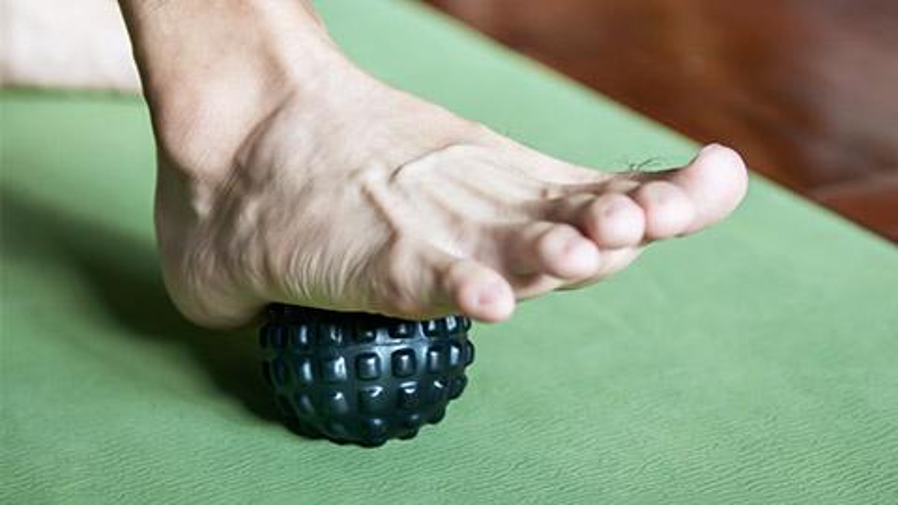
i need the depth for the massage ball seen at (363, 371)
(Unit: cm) It's about 101.8 centimeters away.
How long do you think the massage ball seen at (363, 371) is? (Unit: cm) That's around 8.3 centimeters.
